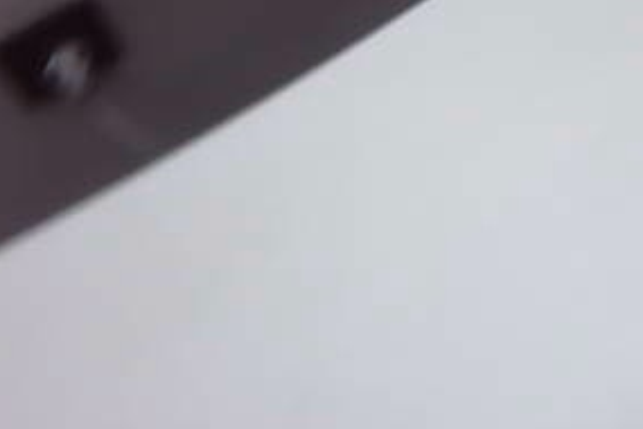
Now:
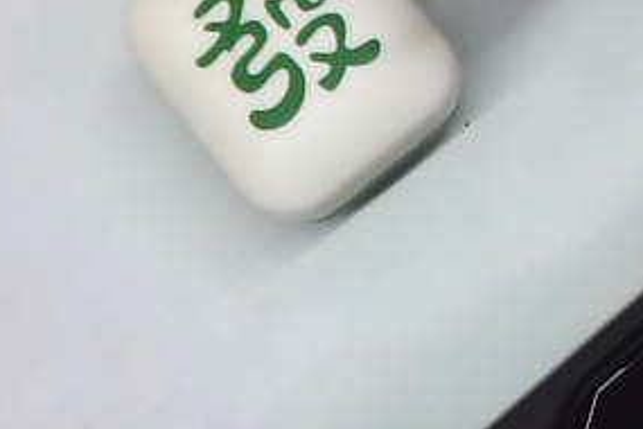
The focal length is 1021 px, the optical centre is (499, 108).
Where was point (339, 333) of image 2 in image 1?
out of view
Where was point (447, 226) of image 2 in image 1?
out of view
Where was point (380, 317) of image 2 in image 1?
out of view
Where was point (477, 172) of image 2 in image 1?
out of view
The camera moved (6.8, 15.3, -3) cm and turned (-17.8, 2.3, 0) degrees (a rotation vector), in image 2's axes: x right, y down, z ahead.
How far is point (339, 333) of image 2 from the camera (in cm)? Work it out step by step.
Same point in image 1: out of view, so can't triangulate
Depth ≈ 38.7 cm
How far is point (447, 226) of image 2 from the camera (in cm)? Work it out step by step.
Same point in image 1: out of view, so can't triangulate
Depth ≈ 39.5 cm
